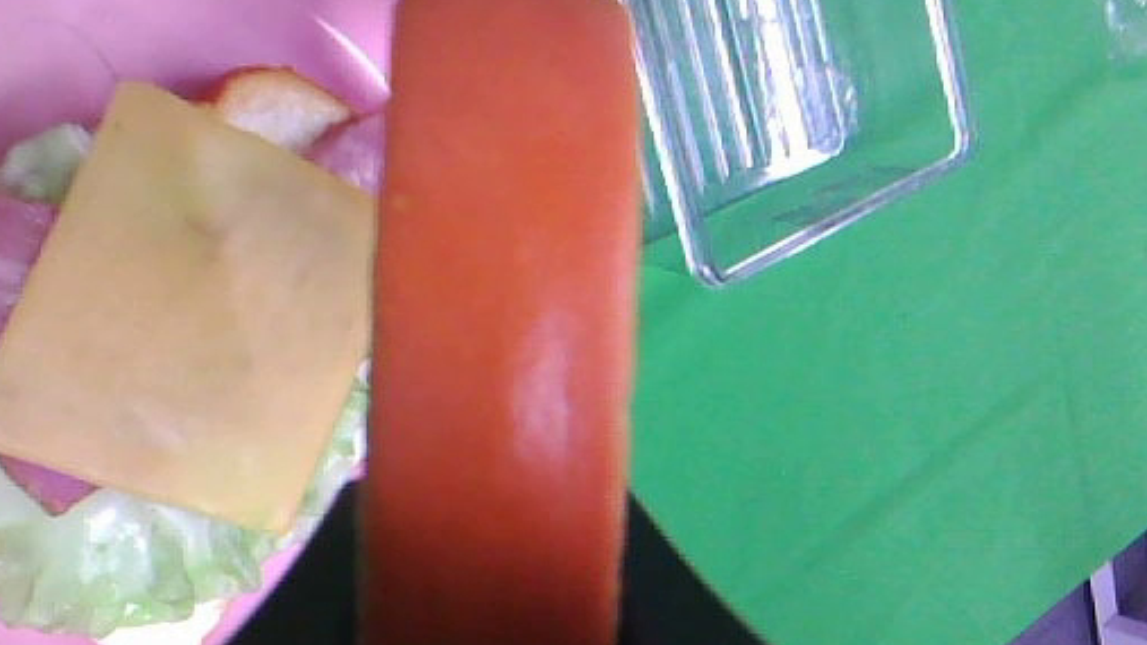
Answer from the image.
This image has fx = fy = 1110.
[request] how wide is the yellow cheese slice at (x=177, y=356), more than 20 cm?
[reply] No
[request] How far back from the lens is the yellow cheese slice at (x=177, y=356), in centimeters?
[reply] 25.1 cm
